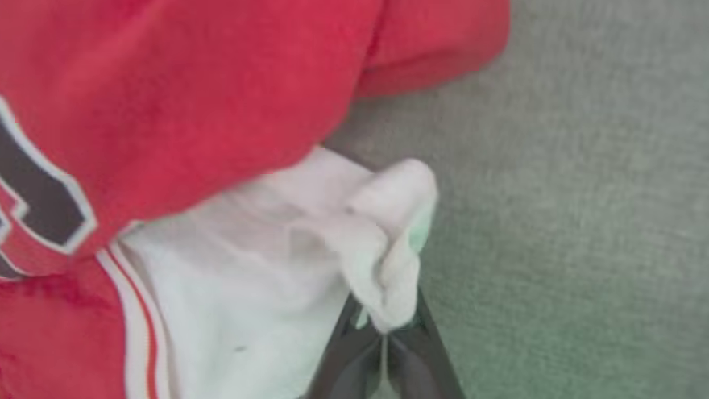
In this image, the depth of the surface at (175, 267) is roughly 12 cm.
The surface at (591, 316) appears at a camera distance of 11 cm.
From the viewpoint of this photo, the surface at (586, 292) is 11 cm away.
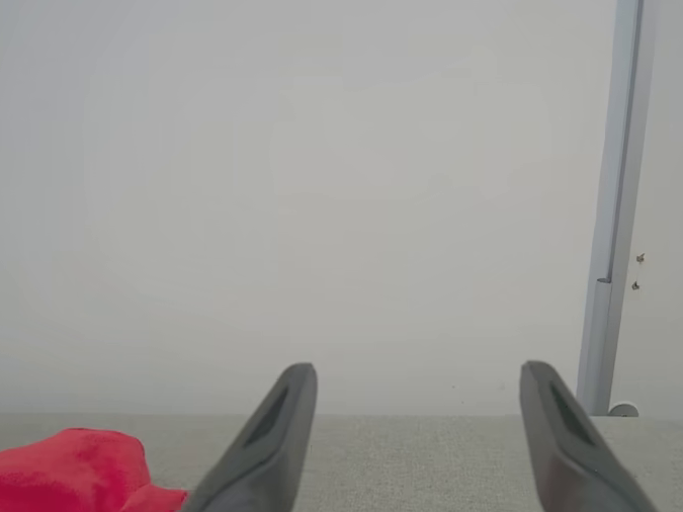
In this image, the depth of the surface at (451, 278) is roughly 63 cm.
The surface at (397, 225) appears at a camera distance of 63 cm.
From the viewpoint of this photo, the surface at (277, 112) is 61 cm away.
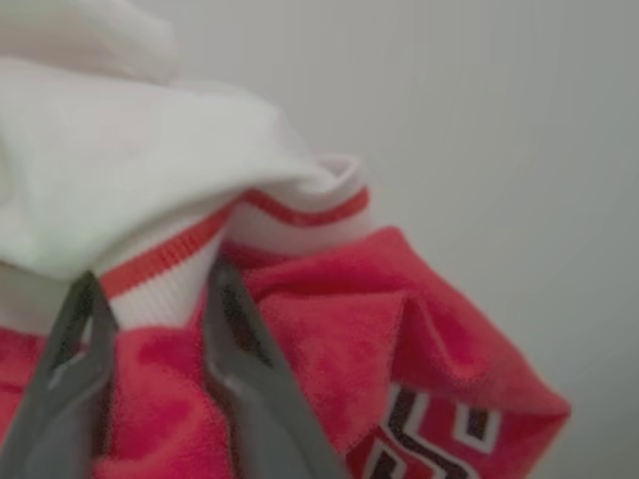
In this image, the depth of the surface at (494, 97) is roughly 57 cm.
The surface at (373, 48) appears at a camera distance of 52 cm.
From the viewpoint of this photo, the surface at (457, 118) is 56 cm away.
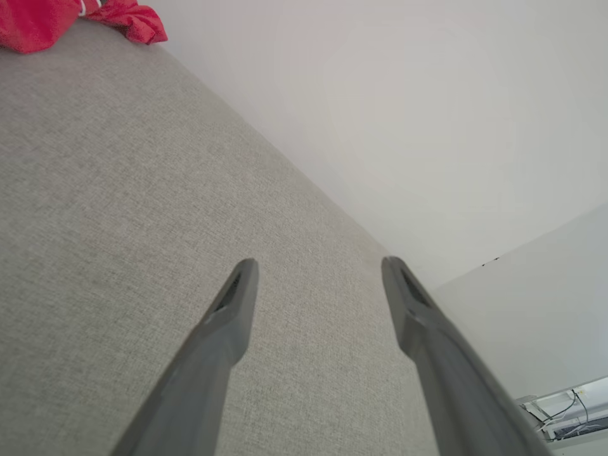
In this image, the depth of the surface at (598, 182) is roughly 63 cm.
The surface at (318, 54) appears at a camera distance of 50 cm.
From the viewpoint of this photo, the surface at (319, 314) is 28 cm away.
